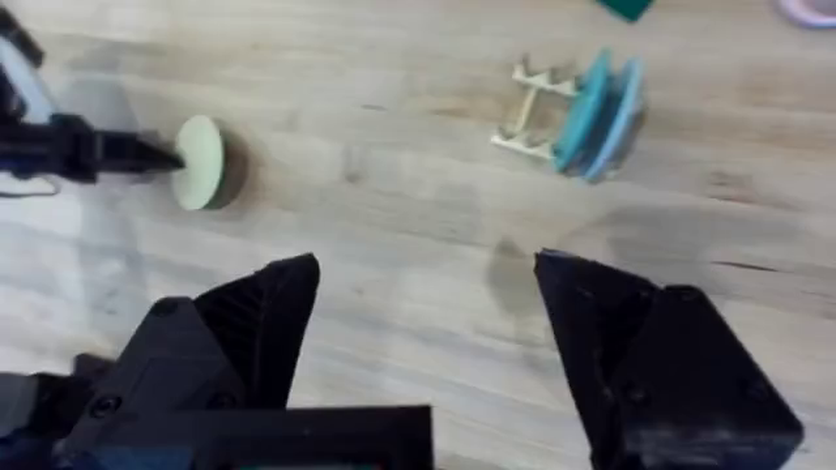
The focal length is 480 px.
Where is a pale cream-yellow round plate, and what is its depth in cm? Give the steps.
Position in the image: (196, 182)
Edge pixels: (194, 209), (204, 116)
Span in the image = sqrt((204 - 194)^2 + (209 - 116)^2) = 94 px
Real span: about 11.4 cm
Distance = focal length * real span / span in the image = 480 * 11.4 / 94 = 58.2 cm
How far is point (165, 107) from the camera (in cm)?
61.9
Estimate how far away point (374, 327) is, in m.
0.539
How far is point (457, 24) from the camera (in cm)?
52.4
